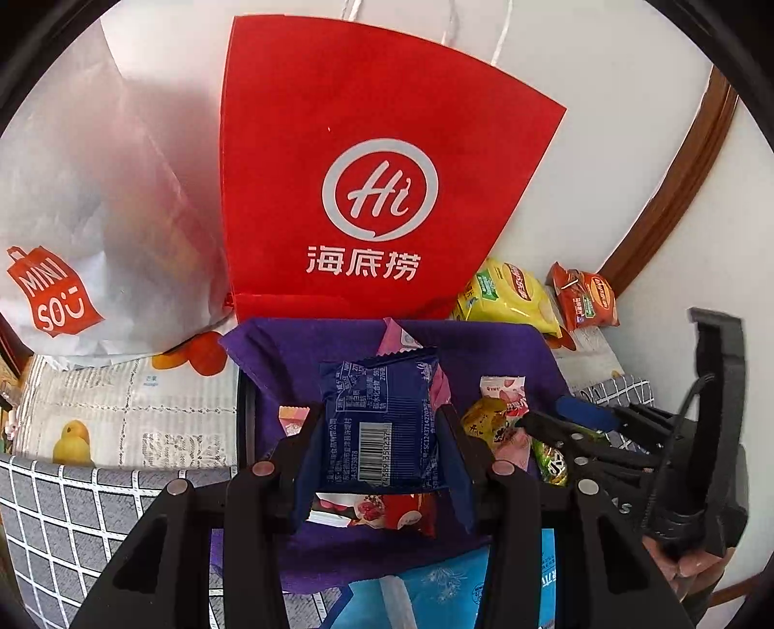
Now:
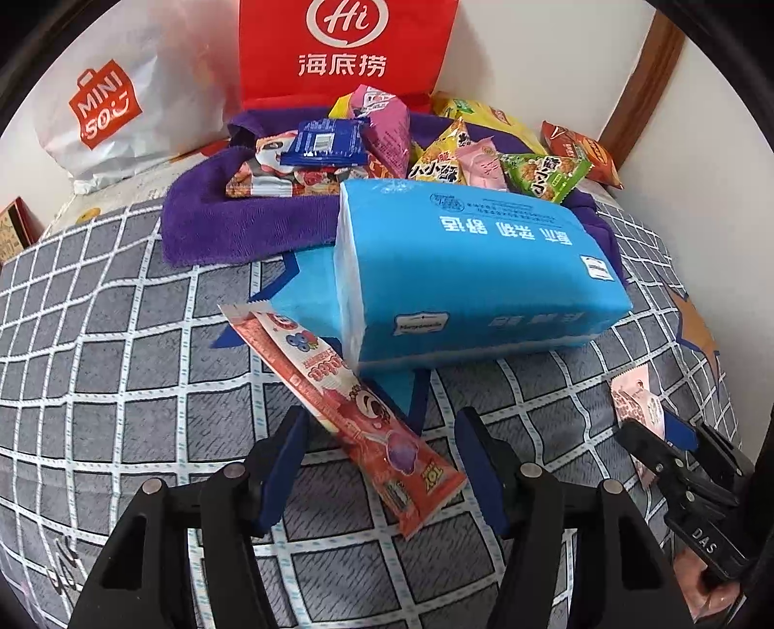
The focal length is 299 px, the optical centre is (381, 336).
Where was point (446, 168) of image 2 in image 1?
hidden
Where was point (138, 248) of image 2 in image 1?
hidden
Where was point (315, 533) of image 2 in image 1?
out of view
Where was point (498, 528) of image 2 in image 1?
on the gripper
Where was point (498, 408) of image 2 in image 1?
out of view
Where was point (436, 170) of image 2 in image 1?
hidden
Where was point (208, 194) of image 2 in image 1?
hidden
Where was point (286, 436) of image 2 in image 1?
out of view
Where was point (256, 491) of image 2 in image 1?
on the gripper
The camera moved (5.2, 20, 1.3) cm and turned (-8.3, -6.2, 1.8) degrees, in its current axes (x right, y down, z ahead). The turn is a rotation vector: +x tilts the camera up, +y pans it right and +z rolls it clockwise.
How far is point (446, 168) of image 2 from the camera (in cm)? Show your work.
Match in image 1: hidden, so can't triangulate
Depth ≈ 20.3 cm
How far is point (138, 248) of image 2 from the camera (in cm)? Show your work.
Match in image 1: hidden, so can't triangulate
Depth ≈ 15.4 cm
